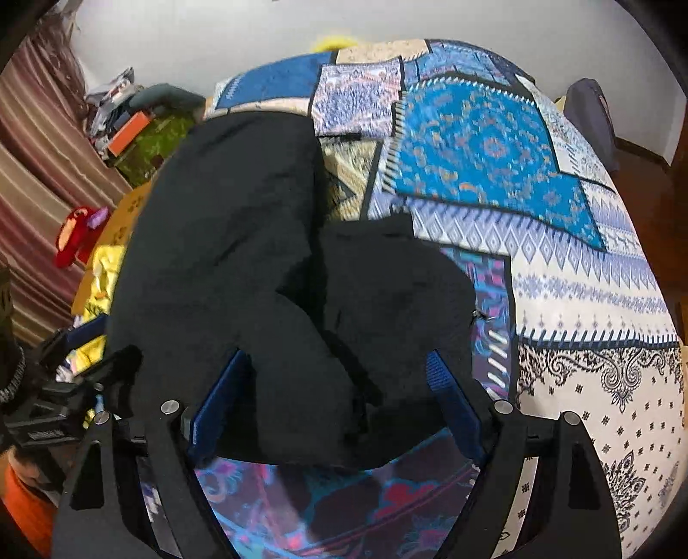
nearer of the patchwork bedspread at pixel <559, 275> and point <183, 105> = The patchwork bedspread at pixel <559, 275>
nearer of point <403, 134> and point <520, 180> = Point <520, 180>
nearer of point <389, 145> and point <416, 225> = Point <416, 225>
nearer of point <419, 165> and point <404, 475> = Point <404, 475>
